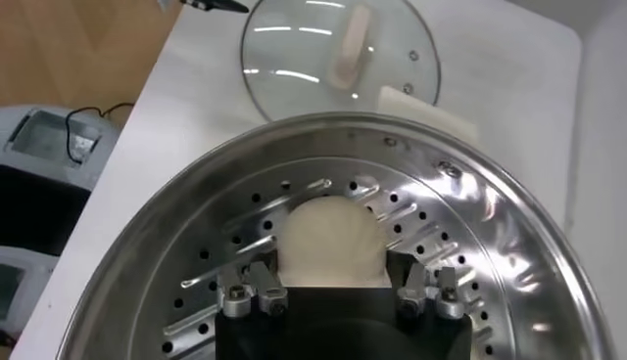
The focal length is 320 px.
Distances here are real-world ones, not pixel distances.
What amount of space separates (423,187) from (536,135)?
1.112 feet

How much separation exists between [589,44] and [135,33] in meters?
1.263

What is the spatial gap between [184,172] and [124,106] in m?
1.079

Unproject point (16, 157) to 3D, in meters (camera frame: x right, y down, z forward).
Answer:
(-0.743, -0.060, 0.785)

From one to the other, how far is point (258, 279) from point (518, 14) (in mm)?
595

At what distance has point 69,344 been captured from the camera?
15.0 centimetres

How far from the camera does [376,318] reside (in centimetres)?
14.4

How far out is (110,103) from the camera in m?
1.048

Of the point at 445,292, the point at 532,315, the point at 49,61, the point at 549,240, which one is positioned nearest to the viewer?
the point at 445,292

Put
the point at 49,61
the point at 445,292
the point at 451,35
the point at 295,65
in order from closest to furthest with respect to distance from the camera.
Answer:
1. the point at 445,292
2. the point at 295,65
3. the point at 451,35
4. the point at 49,61

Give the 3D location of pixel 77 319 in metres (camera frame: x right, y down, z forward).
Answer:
(-0.114, 0.066, 0.152)

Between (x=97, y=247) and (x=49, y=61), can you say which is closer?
(x=97, y=247)

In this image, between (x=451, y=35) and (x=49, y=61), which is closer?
(x=451, y=35)

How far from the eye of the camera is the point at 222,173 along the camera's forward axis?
229mm

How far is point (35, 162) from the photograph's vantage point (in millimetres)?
793

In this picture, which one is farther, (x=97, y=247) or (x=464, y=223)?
(x=97, y=247)

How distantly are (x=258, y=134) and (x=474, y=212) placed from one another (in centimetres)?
16.7

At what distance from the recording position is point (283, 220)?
0.792 feet

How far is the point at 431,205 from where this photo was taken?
0.254 meters

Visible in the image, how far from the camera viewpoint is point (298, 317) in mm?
144

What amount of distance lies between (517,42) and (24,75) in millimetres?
1363

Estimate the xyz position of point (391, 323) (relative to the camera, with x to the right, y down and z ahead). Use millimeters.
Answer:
(33, 63, 141)

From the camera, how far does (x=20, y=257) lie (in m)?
0.749
